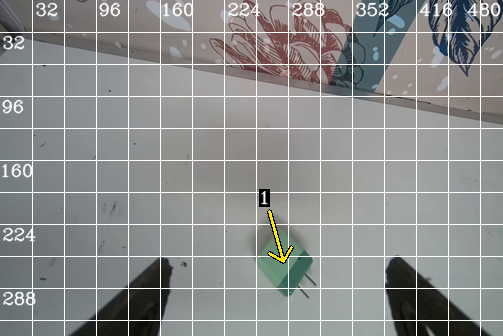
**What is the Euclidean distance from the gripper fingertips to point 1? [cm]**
14.0

